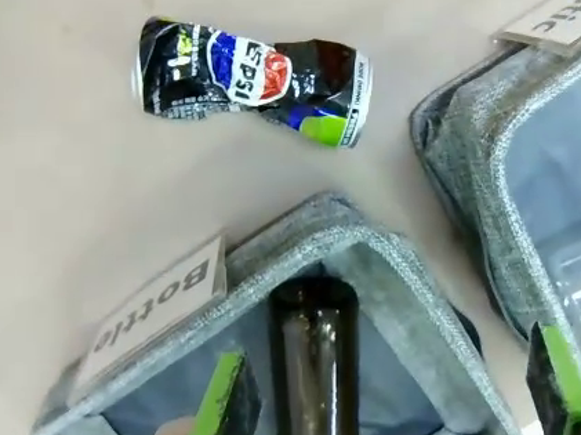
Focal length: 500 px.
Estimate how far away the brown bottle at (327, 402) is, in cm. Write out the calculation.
True size ≈ 5.0 cm
Opposite edges: (276, 402), (358, 402)
Size in pixels = 358 - 276 = 82 px
Depth = focal length · true size / size in pixels = 500 · 5.0 / 82 = 30.5 cm
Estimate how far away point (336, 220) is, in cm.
25.1
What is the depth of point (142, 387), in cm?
32.7
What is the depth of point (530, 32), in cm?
26.9
